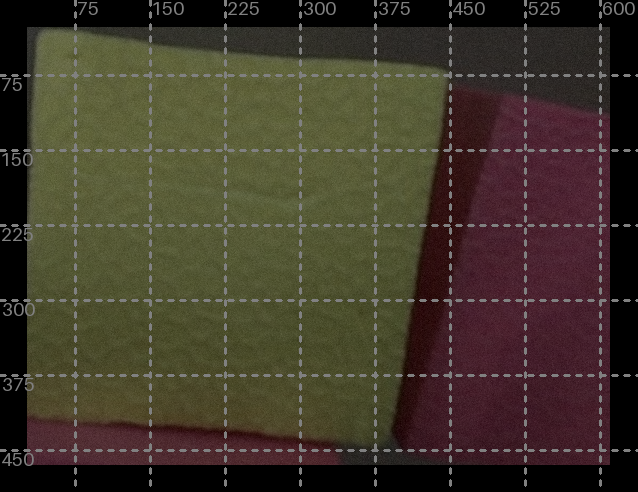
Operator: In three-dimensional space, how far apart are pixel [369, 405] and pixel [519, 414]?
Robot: ~25 millimetres.
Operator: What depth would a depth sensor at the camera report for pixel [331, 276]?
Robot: ~124 millimetres.
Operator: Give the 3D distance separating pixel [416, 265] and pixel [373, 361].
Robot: ~20 millimetres.
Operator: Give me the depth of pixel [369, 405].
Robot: ~129 millimetres.
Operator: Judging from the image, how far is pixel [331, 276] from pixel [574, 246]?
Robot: ~38 millimetres.
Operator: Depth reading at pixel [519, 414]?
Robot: ~137 millimetres.
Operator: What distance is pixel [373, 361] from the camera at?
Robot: ~128 millimetres.
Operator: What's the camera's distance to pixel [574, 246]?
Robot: ~132 millimetres.
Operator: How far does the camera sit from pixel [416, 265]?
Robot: ~139 millimetres.
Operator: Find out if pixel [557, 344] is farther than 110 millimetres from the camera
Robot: Yes.
